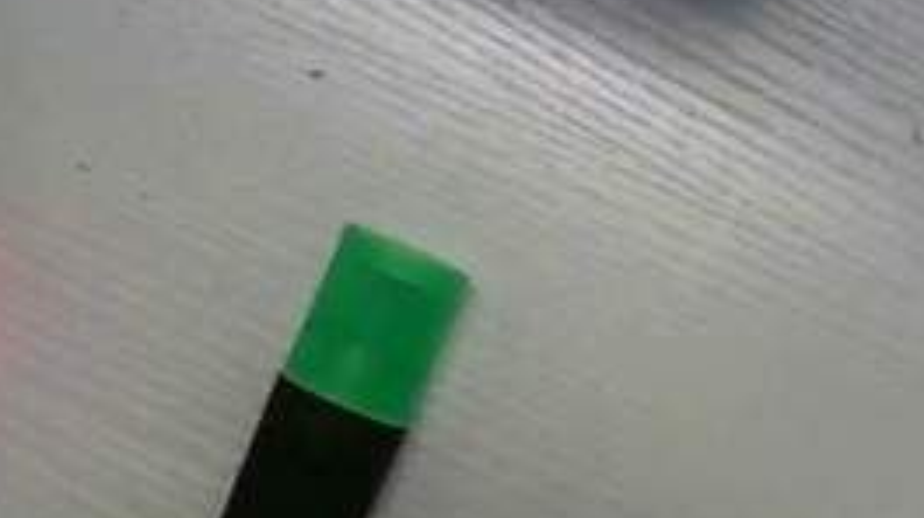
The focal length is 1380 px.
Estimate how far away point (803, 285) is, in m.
0.264
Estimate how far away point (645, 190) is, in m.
0.265
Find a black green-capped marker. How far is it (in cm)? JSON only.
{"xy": [344, 404], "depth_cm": 26.0}
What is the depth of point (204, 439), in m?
0.280
